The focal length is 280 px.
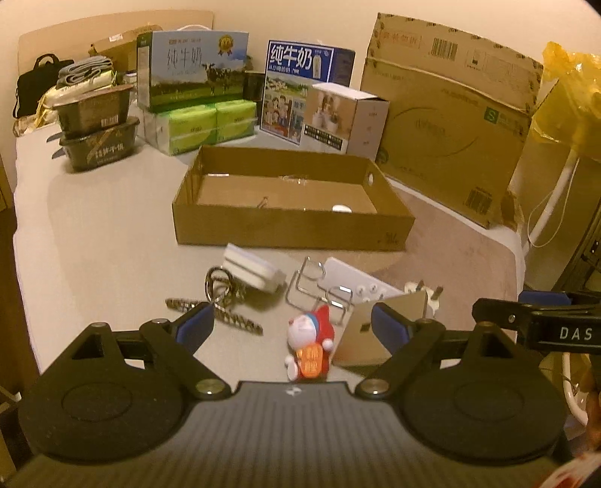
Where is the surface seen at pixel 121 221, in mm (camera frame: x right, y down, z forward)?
(-268, -25, 378)

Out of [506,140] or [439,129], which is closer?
[506,140]

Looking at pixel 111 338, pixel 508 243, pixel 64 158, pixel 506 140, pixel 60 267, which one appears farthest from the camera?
pixel 64 158

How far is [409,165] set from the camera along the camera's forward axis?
23.15 inches

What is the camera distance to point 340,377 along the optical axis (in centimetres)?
24.6

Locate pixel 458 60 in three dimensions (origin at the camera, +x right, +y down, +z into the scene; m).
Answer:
(0.335, -0.360, 0.408)

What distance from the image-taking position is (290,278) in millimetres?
343

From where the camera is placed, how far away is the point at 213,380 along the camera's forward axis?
0.202ft

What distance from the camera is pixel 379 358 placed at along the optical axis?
0.742 feet

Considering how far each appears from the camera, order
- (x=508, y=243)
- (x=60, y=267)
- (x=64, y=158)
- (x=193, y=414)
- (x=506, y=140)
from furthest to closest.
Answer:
(x=64, y=158) → (x=508, y=243) → (x=506, y=140) → (x=60, y=267) → (x=193, y=414)

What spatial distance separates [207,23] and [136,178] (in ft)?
5.525

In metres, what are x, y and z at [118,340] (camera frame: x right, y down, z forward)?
(-0.060, 0.035, 0.078)

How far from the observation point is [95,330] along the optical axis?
0.075 meters

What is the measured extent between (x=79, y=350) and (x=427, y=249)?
0.470m

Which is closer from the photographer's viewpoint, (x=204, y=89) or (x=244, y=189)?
(x=244, y=189)

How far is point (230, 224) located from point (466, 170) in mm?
488

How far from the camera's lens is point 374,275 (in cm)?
36.8

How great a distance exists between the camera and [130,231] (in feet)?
1.194

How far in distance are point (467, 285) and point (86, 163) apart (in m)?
0.783

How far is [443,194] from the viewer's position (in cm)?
55.9

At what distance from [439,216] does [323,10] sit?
1197 millimetres

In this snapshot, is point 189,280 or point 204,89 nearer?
point 189,280

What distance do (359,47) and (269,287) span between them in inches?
47.90
